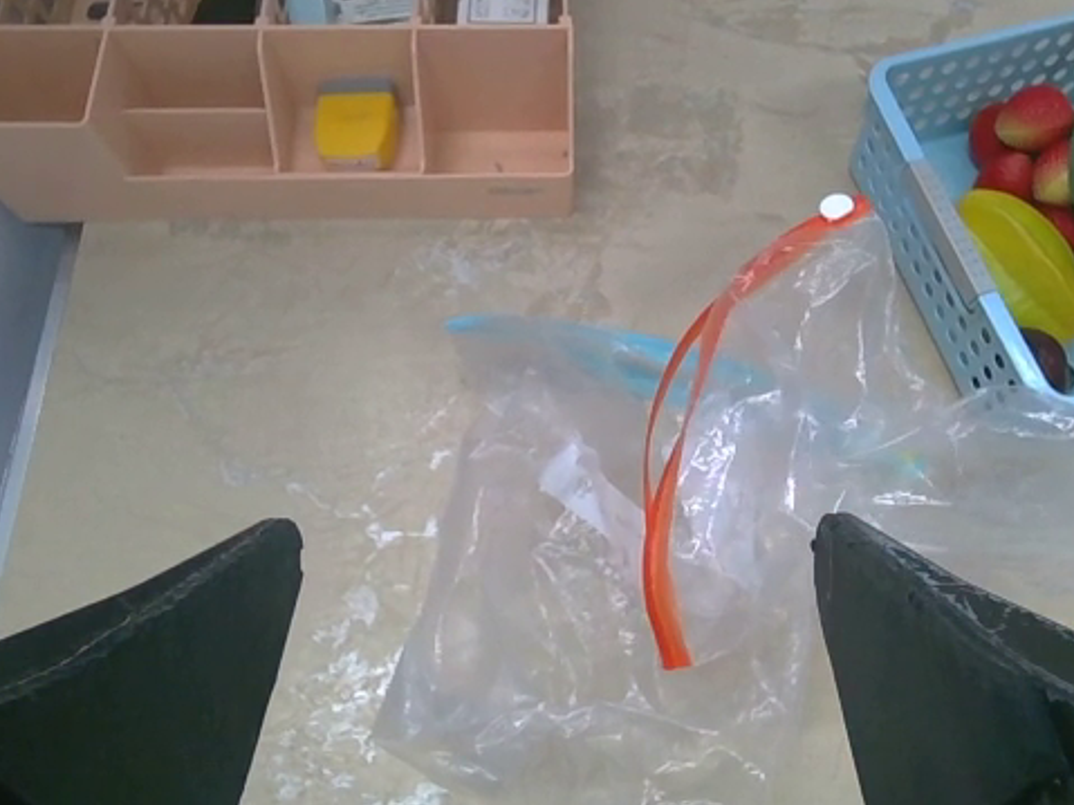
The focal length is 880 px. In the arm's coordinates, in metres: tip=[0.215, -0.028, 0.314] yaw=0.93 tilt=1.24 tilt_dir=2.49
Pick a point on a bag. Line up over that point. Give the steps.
Bag: at (599, 680)
Going straight down, the gripper lands at: (563, 675)
Error right in the image ~ 0.017 m
Error up in the image ~ -0.001 m
Image right, in the arm's axes = (cos(yaw), sin(yaw)) = (cos(0.93), sin(0.93)) = (0.598, 0.802)
Image up, in the arm's axes = (-sin(yaw), cos(yaw)) = (-0.802, 0.598)
Move = error right * image right + error up * image up = 0.017 * (0.598, 0.802) + (-0.001) * (-0.802, 0.598) = (0.011, 0.013) m
Goal = tip + move = (0.215, -0.028) + (0.011, 0.013) = (0.226, -0.015) m
Length of the move = sqrt(0.011**2 + 0.013**2) = 0.017 m
Lined up already (within 0.02 m)? 0.017 < 0.02, so yes
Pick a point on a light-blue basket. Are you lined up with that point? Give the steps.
Light-blue basket: at (913, 167)
Going straight down, the gripper lands at: (563, 675)
Error right in the image ~ 0.173 m
Error up in the image ~ 0.238 m
Image right, in the arm's axes = (cos(yaw), sin(yaw)) = (cos(0.93), sin(0.93)) = (0.598, 0.802)
Image up, in the arm's axes = (-sin(yaw), cos(yaw)) = (-0.802, 0.598)
Move = error right * image right + error up * image up = 0.173 * (0.598, 0.802) + 0.238 * (-0.802, 0.598) = (-0.087, 0.281) m
Goal = tip + move = (0.215, -0.028) + (-0.087, 0.281) = (0.128, 0.253) m
Length of the move = sqrt((-0.087)**2 + 0.281**2) = 0.294 m
Lined up (within 0.02 m)? 0.294 >= 0.02, so no
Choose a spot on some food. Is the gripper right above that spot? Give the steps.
Food: at (1037, 115)
Going straight down, the gripper lands at: (563, 675)
Error right in the image ~ 0.254 m
Error up in the image ~ 0.285 m
Image right, in the arm's axes = (cos(yaw), sin(yaw)) = (cos(0.93), sin(0.93)) = (0.598, 0.802)
Image up, in the arm's axes = (-sin(yaw), cos(yaw)) = (-0.802, 0.598)
Move = error right * image right + error up * image up = 0.254 * (0.598, 0.802) + 0.285 * (-0.802, 0.598) = (-0.077, 0.374) m
Goal = tip + move = (0.215, -0.028) + (-0.077, 0.374) = (0.138, 0.346) m
Length of the move = sqrt((-0.077)**2 + 0.374**2) = 0.382 m
Lined up (within 0.02 m)? 0.382 >= 0.02, so no
